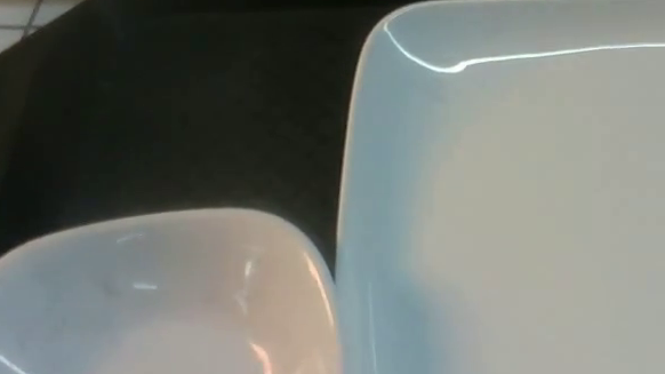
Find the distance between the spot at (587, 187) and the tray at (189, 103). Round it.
7 inches

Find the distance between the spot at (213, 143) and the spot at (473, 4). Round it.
5 inches

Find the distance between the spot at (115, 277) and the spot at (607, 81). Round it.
8 inches

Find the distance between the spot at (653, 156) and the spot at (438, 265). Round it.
4 inches

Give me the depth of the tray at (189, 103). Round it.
18 inches

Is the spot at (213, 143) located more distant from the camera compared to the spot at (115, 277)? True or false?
True

